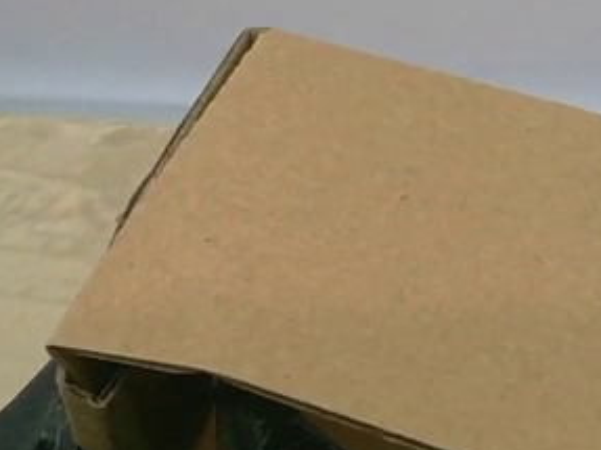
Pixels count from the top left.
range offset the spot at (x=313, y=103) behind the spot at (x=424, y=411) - 24 mm
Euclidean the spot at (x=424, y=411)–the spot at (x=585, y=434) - 18 mm
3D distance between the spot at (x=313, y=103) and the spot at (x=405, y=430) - 47 mm
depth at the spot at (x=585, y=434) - 102 mm
